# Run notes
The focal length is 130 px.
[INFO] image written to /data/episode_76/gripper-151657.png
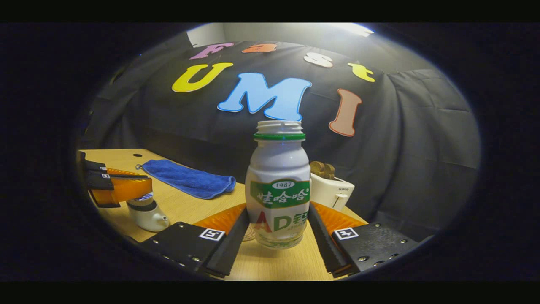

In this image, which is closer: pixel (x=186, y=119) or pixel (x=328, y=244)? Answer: pixel (x=328, y=244)
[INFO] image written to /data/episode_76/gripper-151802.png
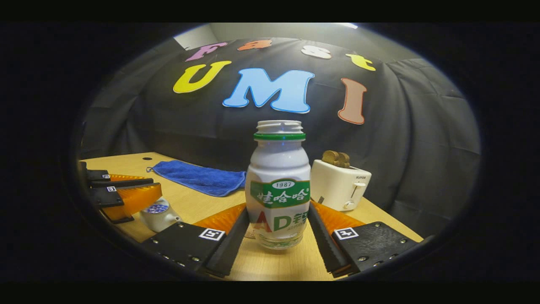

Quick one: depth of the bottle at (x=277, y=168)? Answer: 3.7 inches
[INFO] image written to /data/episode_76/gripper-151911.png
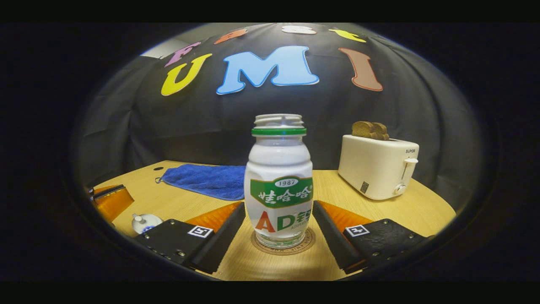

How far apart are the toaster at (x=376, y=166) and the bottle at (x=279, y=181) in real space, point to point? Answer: 9.6 inches
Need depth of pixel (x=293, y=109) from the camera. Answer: 14.7 inches
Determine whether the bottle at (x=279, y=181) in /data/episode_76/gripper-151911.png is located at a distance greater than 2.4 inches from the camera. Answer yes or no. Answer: yes
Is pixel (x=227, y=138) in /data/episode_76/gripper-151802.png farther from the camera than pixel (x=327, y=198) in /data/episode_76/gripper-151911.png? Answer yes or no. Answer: yes
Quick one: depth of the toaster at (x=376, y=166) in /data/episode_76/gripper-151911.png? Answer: 7.7 inches
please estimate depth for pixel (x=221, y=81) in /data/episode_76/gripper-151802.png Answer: 16.7 inches
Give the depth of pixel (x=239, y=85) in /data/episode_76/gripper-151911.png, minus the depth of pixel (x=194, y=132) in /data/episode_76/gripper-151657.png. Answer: -5.2 inches
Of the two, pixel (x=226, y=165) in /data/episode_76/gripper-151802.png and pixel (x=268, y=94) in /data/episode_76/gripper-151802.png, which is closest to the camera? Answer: pixel (x=268, y=94) in /data/episode_76/gripper-151802.png
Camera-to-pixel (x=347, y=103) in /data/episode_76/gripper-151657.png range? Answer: 18.5 inches
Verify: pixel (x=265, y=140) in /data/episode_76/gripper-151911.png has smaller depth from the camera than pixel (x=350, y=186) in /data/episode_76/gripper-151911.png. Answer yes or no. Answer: yes
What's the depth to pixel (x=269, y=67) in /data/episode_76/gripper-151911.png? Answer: 12.3 inches
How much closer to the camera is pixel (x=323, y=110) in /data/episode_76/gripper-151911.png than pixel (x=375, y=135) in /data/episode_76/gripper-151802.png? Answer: 3.4 inches
